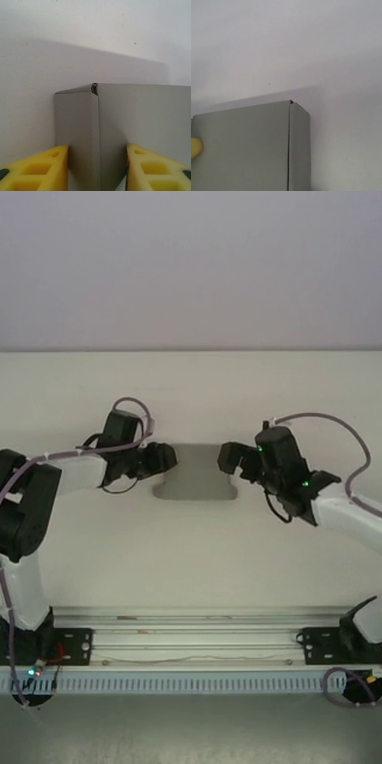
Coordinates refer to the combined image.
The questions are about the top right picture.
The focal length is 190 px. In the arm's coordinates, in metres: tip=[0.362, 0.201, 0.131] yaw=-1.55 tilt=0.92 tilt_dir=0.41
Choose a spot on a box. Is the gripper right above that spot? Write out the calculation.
Box: pixel (245, 163)
Where the gripper would land: (340, 187)
Gap right in the image ≈ -0.081 m
Gap up in the image ≈ 0.024 m
Image right, in the arm's axes = (cos(yaw), sin(yaw)) = (cos(-1.55), sin(-1.55)) = (0.021, -1.000)
Image up, in the arm's axes = (-sin(yaw), cos(yaw)) = (1.000, 0.021)
Move = gap right × image right + gap up × image up = -0.081 × (0.021, -1.000) + 0.024 × (1.000, 0.021) = (0.022, 0.082) m
New position = tip + move = (0.362, 0.201) + (0.022, 0.082) = (0.384, 0.283) m
Distance to move = √(0.022² + 0.082²) = 0.085 m
Lined up (within 0.02 m)? 0.085 ≥ 0.02, so no
